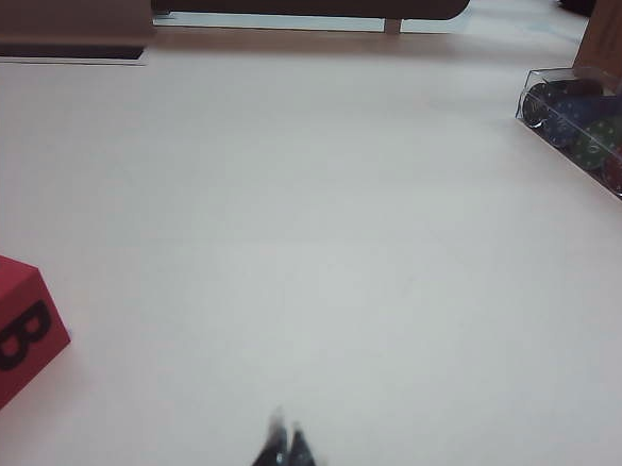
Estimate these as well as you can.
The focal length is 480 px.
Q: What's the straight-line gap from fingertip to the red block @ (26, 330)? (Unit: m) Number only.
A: 0.178
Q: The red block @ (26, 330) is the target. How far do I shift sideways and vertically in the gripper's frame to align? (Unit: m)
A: 0.131 to the left, then 0.062 down
